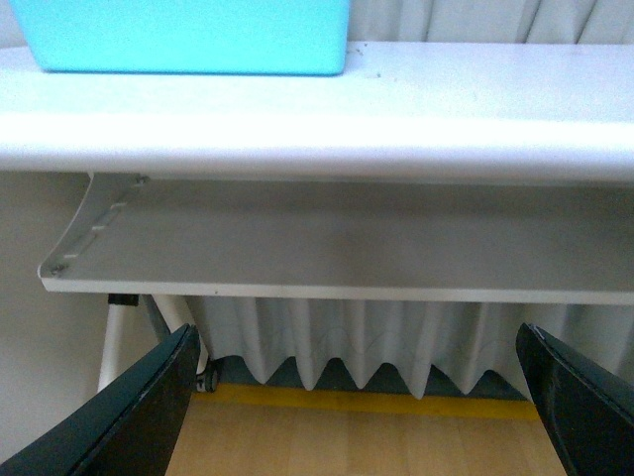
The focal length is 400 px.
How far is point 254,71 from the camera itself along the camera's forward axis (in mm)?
326

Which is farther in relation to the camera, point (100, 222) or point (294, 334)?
point (294, 334)

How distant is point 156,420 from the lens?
79 millimetres

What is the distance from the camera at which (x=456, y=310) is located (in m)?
0.82

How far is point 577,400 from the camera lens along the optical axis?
0.259 feet

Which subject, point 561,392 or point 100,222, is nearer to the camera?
point 561,392

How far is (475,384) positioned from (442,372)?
0.08 meters

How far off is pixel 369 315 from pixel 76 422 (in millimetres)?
785

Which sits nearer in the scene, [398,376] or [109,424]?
[109,424]

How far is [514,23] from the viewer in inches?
21.27

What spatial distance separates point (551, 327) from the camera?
78.8 cm

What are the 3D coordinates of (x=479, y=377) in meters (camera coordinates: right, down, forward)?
(0.356, 0.291, 0.856)

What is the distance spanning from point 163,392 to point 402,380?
893mm

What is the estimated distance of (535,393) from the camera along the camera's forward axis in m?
0.09

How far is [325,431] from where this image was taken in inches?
33.05

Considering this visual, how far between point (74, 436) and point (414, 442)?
884mm

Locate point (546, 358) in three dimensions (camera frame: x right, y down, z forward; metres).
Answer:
(0.051, 0.026, 0.088)
